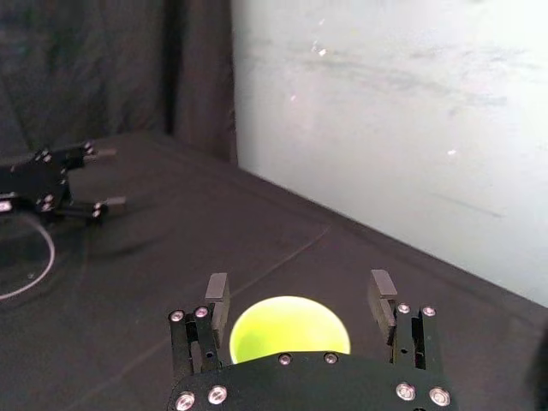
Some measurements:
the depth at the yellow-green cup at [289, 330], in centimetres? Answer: ~21.4 centimetres.
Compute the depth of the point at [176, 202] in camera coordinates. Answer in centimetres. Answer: ~51.9 centimetres.
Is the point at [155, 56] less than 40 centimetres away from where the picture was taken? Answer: No.
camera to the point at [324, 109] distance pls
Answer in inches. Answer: ~30.5 inches.
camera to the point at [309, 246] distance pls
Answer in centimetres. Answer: ~42.6 centimetres.
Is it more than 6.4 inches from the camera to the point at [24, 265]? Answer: Yes.
